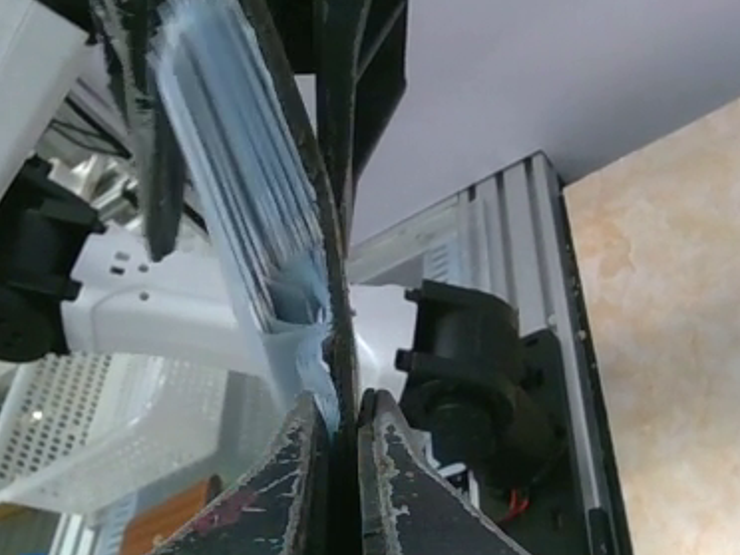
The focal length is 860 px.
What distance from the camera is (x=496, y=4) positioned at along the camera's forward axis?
2.258 feet

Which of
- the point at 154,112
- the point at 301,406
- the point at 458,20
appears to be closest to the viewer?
the point at 301,406

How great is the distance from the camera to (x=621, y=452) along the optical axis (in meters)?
0.55

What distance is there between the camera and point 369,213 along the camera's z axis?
0.85 meters

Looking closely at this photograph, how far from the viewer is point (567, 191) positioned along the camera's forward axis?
2.400 feet

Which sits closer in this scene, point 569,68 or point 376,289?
point 376,289

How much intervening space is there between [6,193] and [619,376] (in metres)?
0.40

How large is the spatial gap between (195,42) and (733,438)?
0.45m

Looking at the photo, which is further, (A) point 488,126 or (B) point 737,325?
(A) point 488,126

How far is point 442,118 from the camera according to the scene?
76.9 cm

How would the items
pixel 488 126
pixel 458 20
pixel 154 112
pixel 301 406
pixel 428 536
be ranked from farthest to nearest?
pixel 488 126 > pixel 458 20 > pixel 154 112 > pixel 301 406 > pixel 428 536

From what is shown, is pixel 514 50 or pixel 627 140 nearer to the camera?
pixel 514 50

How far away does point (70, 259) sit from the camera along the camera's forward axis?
0.48m

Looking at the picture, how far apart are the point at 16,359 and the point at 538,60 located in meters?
0.47

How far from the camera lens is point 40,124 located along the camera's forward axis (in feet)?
1.26

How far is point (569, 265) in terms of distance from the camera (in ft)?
2.23

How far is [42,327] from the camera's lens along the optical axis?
0.47 meters

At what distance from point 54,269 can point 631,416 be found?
1.199ft

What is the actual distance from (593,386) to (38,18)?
1.385 ft

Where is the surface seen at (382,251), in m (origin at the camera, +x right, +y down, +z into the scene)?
(0.013, -0.026, 0.851)

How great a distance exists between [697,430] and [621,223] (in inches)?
7.88

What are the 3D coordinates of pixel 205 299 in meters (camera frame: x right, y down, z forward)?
(-0.091, 0.012, 0.478)

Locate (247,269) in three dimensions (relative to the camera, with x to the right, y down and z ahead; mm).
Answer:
(-21, -1, 150)
